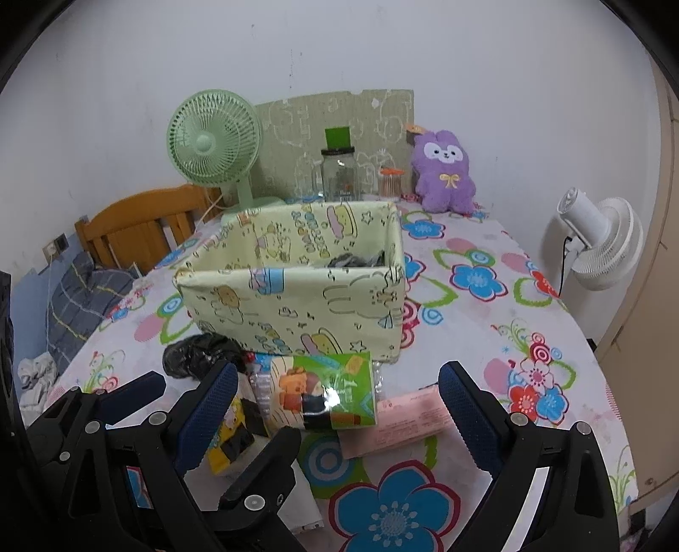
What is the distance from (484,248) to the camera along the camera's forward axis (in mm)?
374

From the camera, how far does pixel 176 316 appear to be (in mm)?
311

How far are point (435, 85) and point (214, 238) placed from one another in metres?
0.606

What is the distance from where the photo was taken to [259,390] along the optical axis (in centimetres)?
20.1

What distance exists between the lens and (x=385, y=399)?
18.6cm

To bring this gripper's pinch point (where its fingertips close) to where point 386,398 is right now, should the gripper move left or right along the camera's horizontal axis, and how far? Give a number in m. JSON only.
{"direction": "right", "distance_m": 0.039}

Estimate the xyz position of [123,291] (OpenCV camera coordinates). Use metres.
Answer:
(-0.792, 0.002, 0.729)

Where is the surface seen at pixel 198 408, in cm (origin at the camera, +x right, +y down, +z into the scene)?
(-4.7, 4.0, 7.4)

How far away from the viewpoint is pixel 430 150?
490 millimetres

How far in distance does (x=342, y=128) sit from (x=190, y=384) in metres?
0.507

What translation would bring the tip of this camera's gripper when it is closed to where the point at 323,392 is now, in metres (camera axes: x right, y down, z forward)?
(-0.010, 0.030, 0.033)

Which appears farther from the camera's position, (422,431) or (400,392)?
(400,392)

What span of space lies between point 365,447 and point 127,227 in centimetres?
110.0

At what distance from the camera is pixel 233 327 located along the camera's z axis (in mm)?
221

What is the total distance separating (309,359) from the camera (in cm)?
17.5

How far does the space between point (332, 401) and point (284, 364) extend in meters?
0.042

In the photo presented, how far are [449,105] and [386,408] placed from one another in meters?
0.662

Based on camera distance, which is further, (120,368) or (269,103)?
(269,103)

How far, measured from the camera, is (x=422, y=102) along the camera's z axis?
488mm

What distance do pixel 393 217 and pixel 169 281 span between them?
0.384 m

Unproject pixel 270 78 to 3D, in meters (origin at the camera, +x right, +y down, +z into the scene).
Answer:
(-0.171, -0.542, 0.487)

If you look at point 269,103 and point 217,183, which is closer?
point 217,183

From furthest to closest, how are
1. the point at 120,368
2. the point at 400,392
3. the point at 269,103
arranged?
the point at 269,103
the point at 120,368
the point at 400,392

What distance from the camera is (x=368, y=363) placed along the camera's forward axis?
0.172 metres

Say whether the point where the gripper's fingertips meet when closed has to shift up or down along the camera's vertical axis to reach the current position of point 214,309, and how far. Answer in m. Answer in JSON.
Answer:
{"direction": "up", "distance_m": 0.021}

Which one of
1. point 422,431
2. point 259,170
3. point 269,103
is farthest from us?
point 259,170

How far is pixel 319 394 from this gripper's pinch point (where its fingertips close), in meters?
0.047
